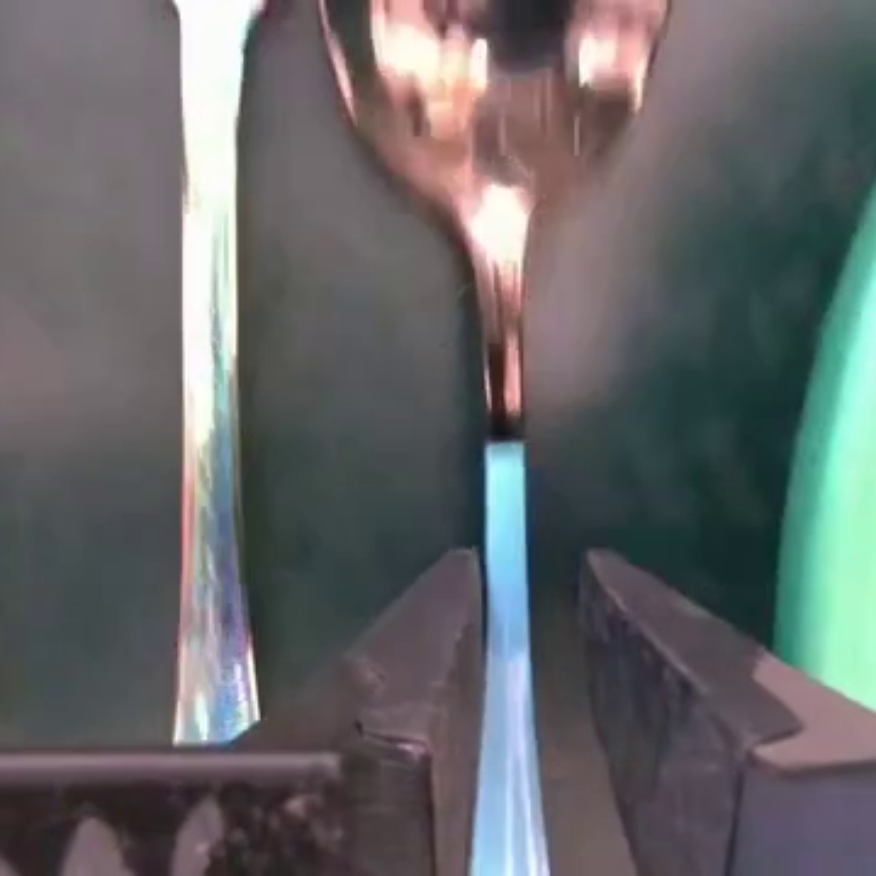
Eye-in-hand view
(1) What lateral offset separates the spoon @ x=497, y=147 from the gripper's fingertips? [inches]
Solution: left: 0.2 inches
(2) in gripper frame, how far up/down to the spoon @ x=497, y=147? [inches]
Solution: up: 2.2 inches
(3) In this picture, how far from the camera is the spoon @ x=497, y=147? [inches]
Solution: 3.8 inches
